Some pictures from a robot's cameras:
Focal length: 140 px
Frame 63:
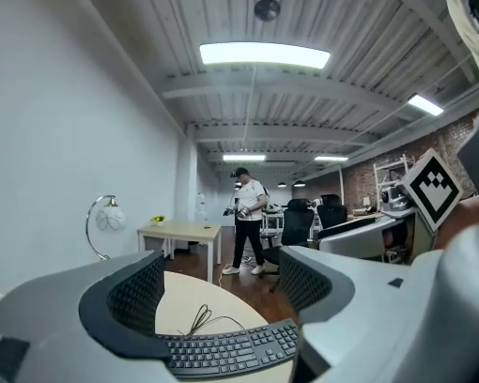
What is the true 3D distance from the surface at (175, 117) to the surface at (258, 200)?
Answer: ~2.19 m
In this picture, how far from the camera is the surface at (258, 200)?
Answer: Estimated at 2.19 m.
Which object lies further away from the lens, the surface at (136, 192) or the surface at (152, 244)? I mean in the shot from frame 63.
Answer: The surface at (152, 244) is deeper.
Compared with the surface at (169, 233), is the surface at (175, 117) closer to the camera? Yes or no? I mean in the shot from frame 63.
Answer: No
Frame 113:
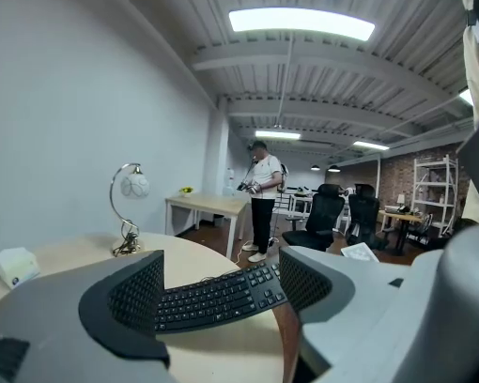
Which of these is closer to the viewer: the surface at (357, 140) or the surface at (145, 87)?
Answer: the surface at (145, 87)
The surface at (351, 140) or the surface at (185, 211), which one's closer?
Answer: It looks like the surface at (185, 211) is nearer.
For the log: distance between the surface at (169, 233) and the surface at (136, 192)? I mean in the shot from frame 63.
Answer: The distance is about 0.67 m.
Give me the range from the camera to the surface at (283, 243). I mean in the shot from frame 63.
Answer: Its depth is about 2.08 m.
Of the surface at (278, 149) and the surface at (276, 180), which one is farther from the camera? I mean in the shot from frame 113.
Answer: The surface at (278, 149), by depth.
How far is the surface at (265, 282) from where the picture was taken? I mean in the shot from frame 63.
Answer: It's about 1.88 m away.
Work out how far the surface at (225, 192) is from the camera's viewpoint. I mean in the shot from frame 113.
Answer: I'd estimate 4.01 m.
